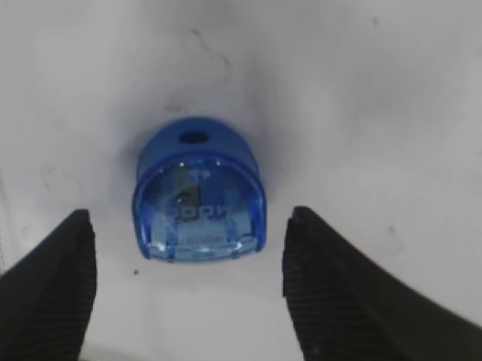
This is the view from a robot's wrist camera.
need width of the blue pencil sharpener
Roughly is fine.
0.03 meters
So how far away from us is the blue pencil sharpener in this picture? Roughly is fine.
0.11 meters
